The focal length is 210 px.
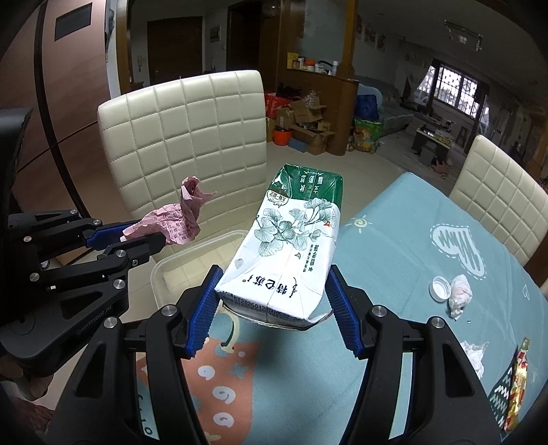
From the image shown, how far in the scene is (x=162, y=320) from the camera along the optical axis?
65 mm

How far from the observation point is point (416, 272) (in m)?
0.258

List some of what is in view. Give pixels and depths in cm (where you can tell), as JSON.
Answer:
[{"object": "carton", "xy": [291, 246], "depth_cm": 11.5}, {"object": "table", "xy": [394, 240], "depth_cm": 30.6}, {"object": "clear bin", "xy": [192, 260]}]

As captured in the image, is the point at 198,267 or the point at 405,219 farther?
the point at 198,267

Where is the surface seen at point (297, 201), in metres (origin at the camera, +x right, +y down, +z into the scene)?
(0.015, -0.012, 0.134)

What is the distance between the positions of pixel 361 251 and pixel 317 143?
1.975m

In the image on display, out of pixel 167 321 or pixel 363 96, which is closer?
pixel 167 321

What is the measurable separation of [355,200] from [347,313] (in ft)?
5.529

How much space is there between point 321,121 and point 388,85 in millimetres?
3461

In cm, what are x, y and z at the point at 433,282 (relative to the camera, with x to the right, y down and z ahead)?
(23.3, 9.2, 23.3)

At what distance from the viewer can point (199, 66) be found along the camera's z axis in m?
2.989

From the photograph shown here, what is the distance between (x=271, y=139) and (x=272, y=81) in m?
0.737

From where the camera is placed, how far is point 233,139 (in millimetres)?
475

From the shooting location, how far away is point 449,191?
6.282ft

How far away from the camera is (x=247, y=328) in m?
0.205

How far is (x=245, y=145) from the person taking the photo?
50.1 cm

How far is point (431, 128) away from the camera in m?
3.035

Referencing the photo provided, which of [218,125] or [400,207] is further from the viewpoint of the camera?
[218,125]
